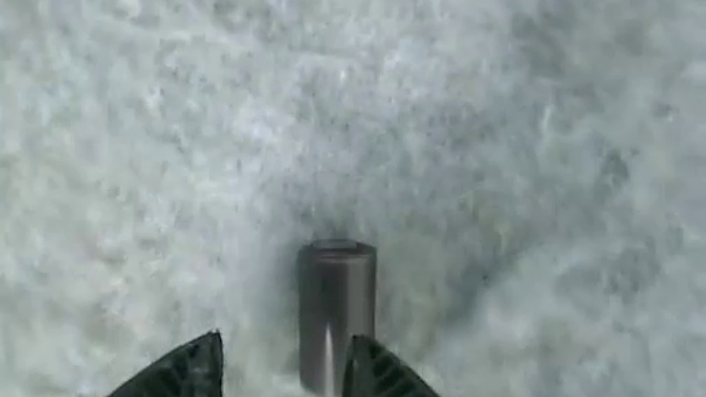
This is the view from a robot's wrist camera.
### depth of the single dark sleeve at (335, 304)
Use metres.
0.143

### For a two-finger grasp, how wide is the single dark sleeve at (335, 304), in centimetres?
1.8

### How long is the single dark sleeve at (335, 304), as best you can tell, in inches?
1.5

